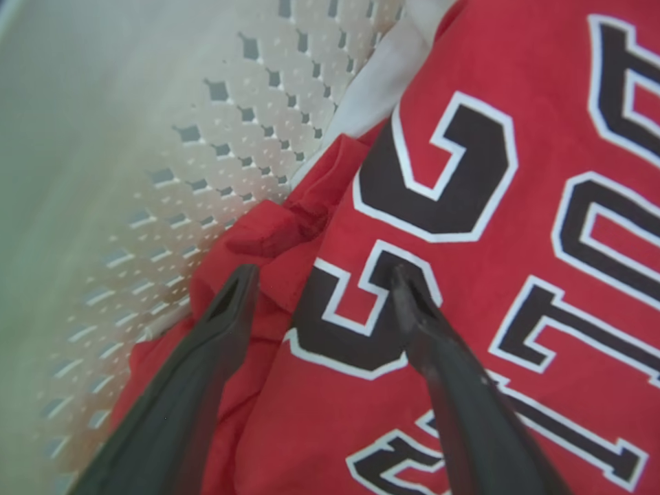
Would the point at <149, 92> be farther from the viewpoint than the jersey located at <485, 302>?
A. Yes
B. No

B

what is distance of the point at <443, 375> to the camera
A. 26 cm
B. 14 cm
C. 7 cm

C

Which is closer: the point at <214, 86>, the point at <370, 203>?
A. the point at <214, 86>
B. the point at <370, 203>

A

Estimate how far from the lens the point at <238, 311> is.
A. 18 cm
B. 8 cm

B

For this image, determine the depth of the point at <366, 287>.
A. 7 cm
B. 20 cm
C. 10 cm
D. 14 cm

C

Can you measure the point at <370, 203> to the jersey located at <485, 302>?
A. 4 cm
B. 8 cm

A

